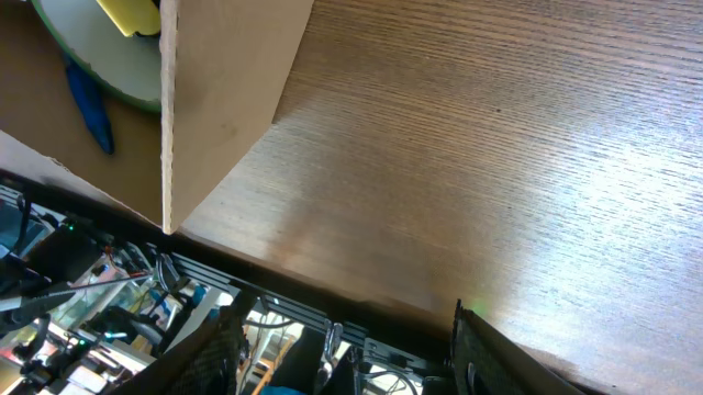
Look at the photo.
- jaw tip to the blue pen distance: 19.7 centimeters
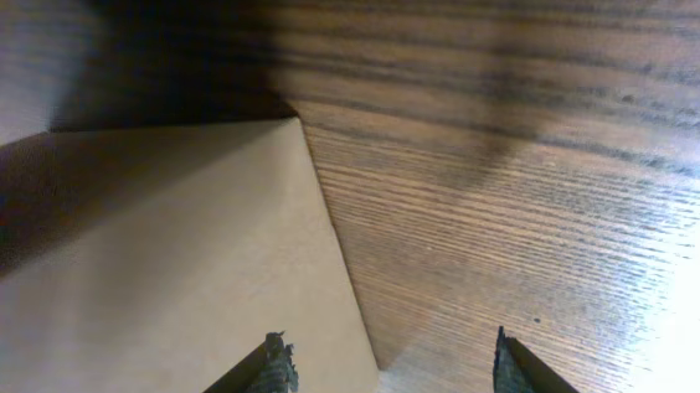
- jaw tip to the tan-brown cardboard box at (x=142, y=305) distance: 6.1 centimeters
